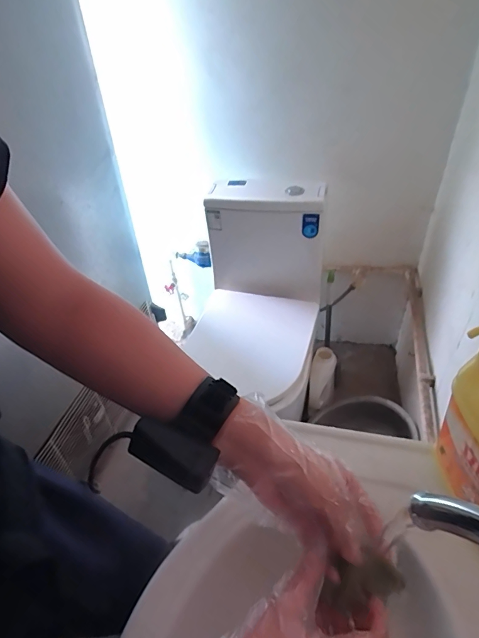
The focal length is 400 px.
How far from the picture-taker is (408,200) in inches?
56.09

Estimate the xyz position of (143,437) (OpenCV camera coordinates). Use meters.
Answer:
(-0.075, 0.092, 0.313)

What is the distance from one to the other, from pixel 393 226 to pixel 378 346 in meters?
0.498

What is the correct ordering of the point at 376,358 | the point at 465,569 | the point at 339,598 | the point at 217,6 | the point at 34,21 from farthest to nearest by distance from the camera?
the point at 376,358 > the point at 217,6 > the point at 34,21 > the point at 465,569 > the point at 339,598

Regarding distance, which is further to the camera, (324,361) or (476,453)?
(324,361)

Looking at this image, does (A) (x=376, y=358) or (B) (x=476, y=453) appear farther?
(A) (x=376, y=358)

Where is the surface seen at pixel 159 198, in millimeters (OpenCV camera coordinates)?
(-312, -473, 1582)

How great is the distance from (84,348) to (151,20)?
127.2 cm

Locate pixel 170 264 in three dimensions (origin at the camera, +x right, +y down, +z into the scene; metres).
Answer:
(-0.283, -0.227, 1.660)

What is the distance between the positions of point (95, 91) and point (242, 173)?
0.522m

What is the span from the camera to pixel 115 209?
123.1cm

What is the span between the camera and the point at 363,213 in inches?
63.63

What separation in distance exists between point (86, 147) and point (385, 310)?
1.221 meters

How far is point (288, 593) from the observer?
11.29 inches

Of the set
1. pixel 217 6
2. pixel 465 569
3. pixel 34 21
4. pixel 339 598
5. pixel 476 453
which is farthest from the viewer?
pixel 217 6

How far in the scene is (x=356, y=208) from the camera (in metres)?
1.627

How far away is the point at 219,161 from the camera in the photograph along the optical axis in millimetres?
1423

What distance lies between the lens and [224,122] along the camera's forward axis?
4.469 ft

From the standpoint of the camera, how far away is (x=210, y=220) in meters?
1.279

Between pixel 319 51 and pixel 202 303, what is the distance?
92.9 centimetres

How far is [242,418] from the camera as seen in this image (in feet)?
1.079

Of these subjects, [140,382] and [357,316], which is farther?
[357,316]

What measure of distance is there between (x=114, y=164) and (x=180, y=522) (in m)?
1.091
